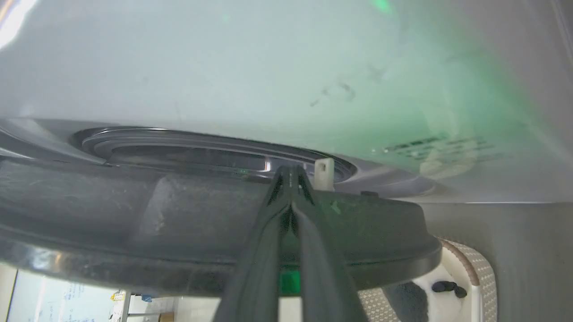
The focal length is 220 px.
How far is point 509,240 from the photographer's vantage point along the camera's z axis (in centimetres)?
38.5

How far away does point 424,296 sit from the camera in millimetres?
386

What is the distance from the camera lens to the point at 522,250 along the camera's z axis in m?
0.368

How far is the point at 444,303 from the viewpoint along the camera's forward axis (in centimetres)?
37.1

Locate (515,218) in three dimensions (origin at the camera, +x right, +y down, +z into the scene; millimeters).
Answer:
(419, 112, 383)

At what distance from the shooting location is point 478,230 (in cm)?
42.0

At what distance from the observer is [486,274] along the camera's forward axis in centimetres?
34.1

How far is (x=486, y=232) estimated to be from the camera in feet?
1.355

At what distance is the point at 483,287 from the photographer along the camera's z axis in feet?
1.034

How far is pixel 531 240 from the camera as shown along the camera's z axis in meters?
0.361
